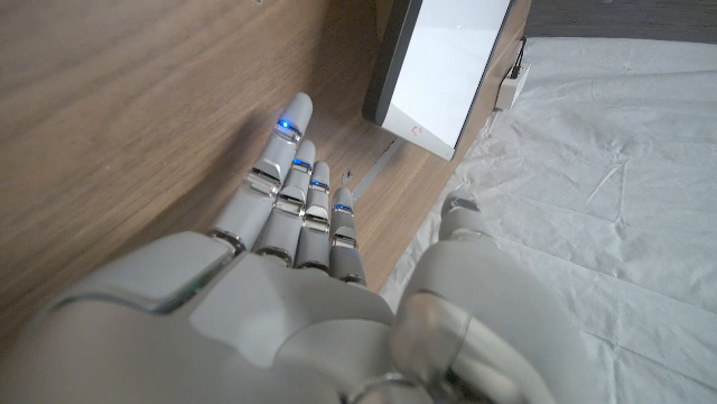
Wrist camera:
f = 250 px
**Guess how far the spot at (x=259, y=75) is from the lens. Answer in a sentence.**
Relative to the camera, the spot at (x=259, y=75) sits at a depth of 159 mm.

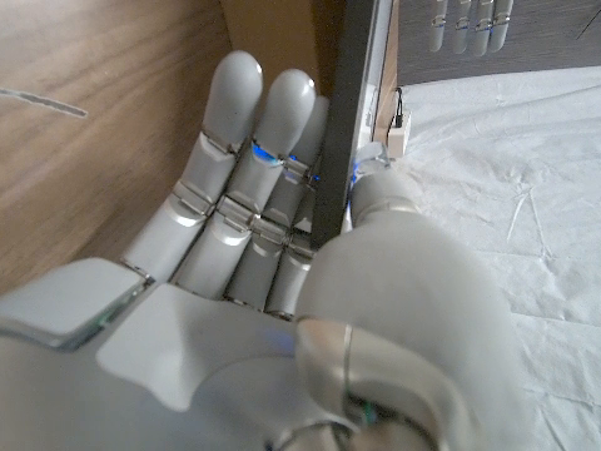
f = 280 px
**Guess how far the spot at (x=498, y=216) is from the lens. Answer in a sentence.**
Relative to the camera, the spot at (x=498, y=216) sits at a depth of 624 mm.

